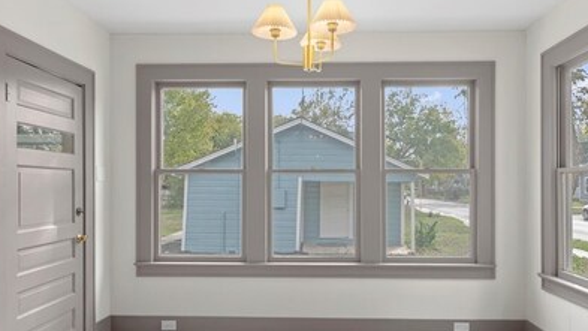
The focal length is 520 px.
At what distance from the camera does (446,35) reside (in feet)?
14.4

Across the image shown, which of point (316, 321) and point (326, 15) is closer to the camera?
point (326, 15)

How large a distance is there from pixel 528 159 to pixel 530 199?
1.09 feet

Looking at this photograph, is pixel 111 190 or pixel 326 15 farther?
pixel 111 190

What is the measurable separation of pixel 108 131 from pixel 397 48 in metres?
2.53

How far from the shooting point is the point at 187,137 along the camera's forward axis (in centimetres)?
465

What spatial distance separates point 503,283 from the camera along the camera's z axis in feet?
14.0

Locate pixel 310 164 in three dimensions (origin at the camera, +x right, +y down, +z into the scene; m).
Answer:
(0.15, -0.01, 4.56)

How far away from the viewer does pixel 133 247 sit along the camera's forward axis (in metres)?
4.51

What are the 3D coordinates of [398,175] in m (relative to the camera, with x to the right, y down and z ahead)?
(0.91, 0.09, 4.48)

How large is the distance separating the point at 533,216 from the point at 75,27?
12.5 ft

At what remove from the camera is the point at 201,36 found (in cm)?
453

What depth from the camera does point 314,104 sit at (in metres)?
4.57

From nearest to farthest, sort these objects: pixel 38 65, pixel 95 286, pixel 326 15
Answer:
1. pixel 326 15
2. pixel 38 65
3. pixel 95 286

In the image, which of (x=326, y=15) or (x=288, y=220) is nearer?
(x=326, y=15)

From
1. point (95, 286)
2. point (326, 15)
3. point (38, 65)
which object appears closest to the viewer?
point (326, 15)

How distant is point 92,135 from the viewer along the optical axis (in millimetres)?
4137

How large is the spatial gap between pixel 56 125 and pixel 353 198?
93.8 inches

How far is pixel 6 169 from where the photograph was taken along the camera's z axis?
3103mm

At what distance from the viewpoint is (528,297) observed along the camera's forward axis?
4184mm

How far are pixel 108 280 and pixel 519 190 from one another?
3.55m

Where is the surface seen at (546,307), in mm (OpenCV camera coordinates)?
(1933, 1087, 3869)

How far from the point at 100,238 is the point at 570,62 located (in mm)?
3849
